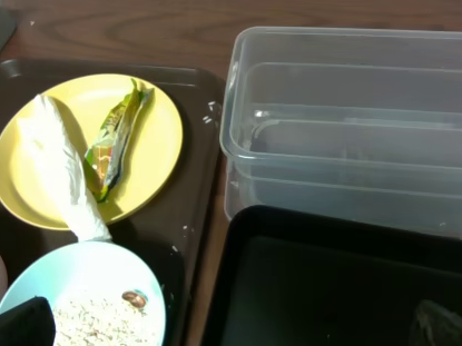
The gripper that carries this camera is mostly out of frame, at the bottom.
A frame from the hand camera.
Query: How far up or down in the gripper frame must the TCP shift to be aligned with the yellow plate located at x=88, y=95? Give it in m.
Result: up 0.011 m
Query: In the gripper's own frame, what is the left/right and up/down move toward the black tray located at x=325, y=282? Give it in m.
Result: right 0.078 m; down 0.111 m
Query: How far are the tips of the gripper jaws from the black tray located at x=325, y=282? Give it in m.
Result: 0.215 m
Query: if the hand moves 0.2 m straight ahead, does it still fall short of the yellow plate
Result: yes
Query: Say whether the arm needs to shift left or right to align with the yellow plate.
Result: left
